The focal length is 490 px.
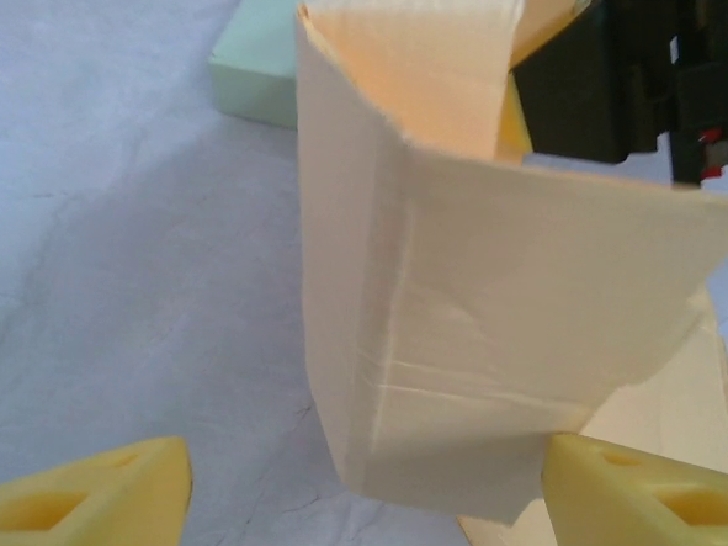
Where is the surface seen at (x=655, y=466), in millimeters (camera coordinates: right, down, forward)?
(46, 30, 75)

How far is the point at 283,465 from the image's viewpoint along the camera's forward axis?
0.22 metres

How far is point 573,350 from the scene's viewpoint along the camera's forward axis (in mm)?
76

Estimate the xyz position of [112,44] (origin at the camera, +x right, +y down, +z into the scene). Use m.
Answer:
(-0.176, -0.159, 0.336)

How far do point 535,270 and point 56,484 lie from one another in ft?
0.25

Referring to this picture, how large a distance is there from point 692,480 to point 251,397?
0.19m

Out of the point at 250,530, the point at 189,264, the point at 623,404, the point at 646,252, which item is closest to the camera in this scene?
the point at 646,252

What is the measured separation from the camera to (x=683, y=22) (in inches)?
6.34

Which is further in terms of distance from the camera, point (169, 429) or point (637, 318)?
point (169, 429)

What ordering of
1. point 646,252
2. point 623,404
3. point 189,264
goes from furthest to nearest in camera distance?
1. point 189,264
2. point 623,404
3. point 646,252

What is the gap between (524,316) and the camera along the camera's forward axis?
71 millimetres

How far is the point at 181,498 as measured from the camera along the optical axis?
0.295 feet

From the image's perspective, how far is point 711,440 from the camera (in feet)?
0.74

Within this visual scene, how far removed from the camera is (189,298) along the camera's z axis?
25.1 centimetres

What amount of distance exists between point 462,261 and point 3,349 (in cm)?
25.0

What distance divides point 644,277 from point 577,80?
14.2cm

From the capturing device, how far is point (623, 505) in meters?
0.07

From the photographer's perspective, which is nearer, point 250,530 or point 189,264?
point 250,530

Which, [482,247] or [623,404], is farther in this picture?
[623,404]

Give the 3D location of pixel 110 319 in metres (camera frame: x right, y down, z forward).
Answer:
(-0.127, 0.023, 0.241)

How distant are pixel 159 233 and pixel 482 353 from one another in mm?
234

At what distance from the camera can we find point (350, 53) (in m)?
0.08
